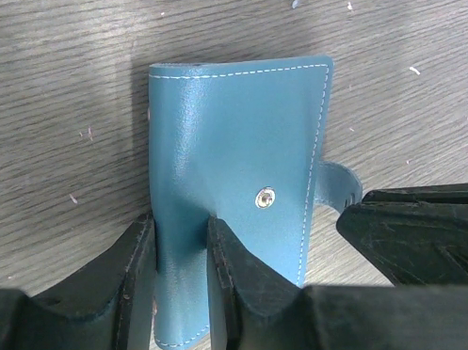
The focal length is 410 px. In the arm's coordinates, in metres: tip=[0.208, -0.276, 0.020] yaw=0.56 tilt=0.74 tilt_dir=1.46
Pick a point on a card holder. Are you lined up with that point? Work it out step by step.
Card holder: at (239, 170)
Going straight down, the gripper lands at: (176, 226)
Error right in the image ≈ 0.020 m
Error up in the image ≈ 0.022 m
Image right, in the arm's axes = (cos(yaw), sin(yaw)) = (cos(0.56), sin(0.56)) = (0.847, 0.531)
Image up, in the arm's axes = (-sin(yaw), cos(yaw)) = (-0.531, 0.847)
Move = error right × image right + error up × image up = 0.020 × (0.847, 0.531) + 0.022 × (-0.531, 0.847) = (0.005, 0.029) m
New position = tip + move = (0.208, -0.276) + (0.005, 0.029) = (0.213, -0.247) m
Length of the move = √(0.005² + 0.029²) = 0.029 m
Lined up (within 0.02 m)? 0.029 ≥ 0.02, so no
